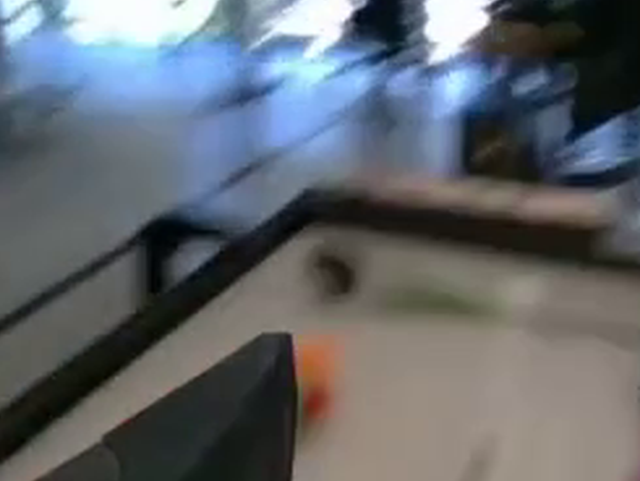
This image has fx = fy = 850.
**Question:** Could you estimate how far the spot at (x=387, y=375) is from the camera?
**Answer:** Approx. 56 cm.

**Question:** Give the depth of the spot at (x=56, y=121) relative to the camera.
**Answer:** Approx. 421 cm.

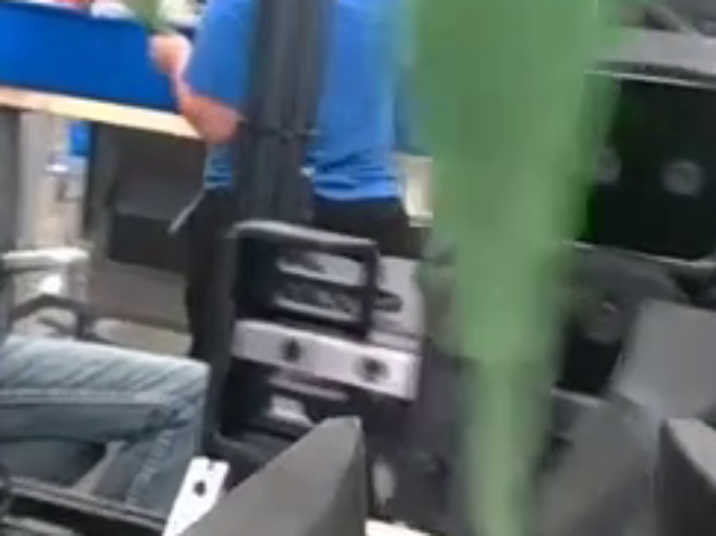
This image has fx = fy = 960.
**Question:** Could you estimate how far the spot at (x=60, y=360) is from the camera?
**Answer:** Approx. 150 cm.

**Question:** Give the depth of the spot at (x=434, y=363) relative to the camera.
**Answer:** Approx. 22 cm.

